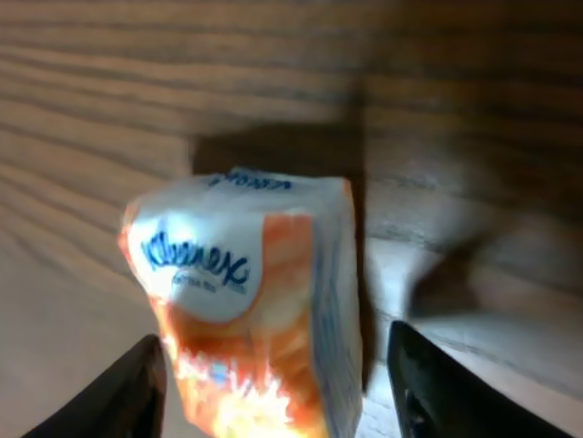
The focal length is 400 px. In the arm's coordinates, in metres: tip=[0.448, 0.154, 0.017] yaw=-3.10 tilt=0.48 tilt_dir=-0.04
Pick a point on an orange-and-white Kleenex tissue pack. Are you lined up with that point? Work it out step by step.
Orange-and-white Kleenex tissue pack: at (245, 305)
Spot straight below the gripper: (264, 362)
Offset right in the picture ≈ 0.000 m
Offset up in the picture ≈ 0.021 m
Picture right, in the arm's axes = (cos(yaw), sin(yaw)) = (cos(-3.10), sin(-3.10)) = (-0.999, -0.042)
Picture up, in the arm's axes = (-sin(yaw), cos(yaw)) = (0.042, -0.999)
Move = offset right * picture right + offset up * picture up = 0.000 * (-0.999, -0.042) + 0.021 * (0.042, -0.999) = (0.001, -0.021) m
Target = tip + move = (0.448, 0.154) + (0.001, -0.021) = (0.449, 0.133) m
Length of the move = sqrt(0.001^2 + (-0.021)^2) = 0.021 m
Lined up (within 0.02 m)? 0.021 >= 0.02, so no
